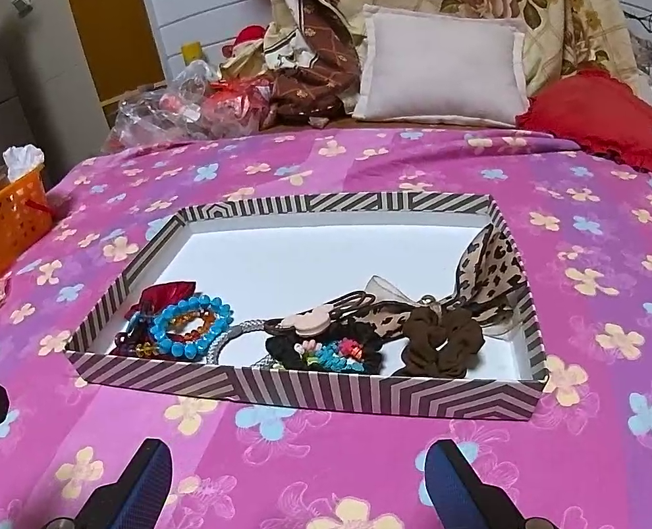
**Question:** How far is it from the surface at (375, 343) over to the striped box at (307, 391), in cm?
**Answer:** Estimated: 5.3 cm.

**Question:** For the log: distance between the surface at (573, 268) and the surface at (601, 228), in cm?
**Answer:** Estimated: 10.7 cm.

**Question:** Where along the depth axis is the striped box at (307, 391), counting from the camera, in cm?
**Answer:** Roughly 22.0 cm.

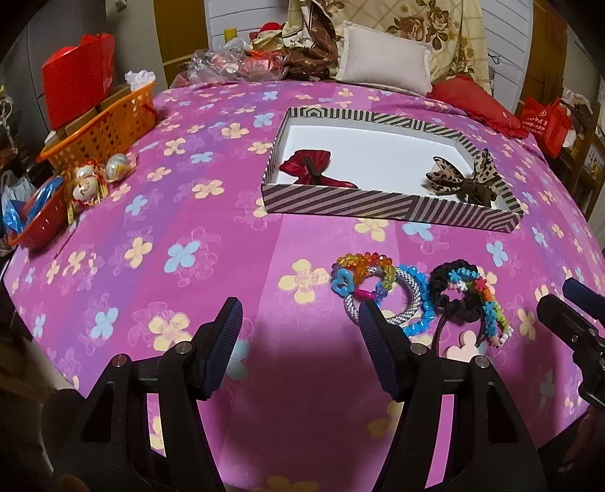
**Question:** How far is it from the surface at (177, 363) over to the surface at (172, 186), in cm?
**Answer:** Estimated: 27.7 cm.

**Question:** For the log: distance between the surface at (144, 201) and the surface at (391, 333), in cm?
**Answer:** Estimated: 31.9 cm.

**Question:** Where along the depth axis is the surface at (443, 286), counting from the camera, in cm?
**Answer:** Roughly 16.2 cm.

